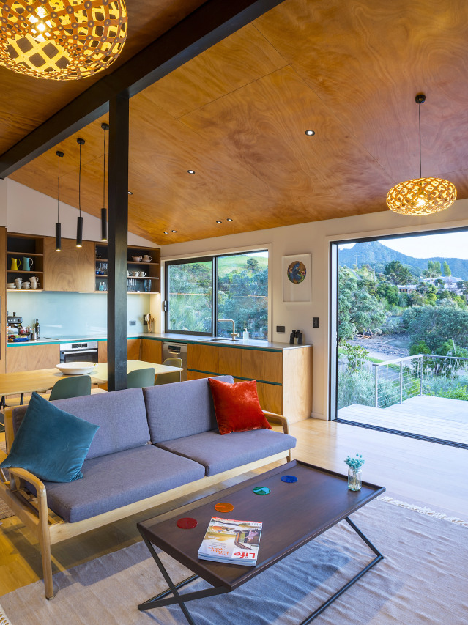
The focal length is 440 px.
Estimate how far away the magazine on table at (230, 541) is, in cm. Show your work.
Edges: (203, 538), (259, 545)
Real span ≈ 23.4 cm
Apparent span = √((259 - 203)² + (545 - 538)²) = 56 px
Depth = focal length × real span / apparent span = 440 × 23.4 / 56 = 183.9 cm
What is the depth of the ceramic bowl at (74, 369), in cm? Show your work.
Edges: (55, 367), (97, 364)
Real span ≈ 38.4 cm
Apparent span = √((97 - 55)² + (367 - 364)²) = 42 px
Depth = focal length × real span / apparent span = 440 × 38.4 / 42 = 402.3 cm
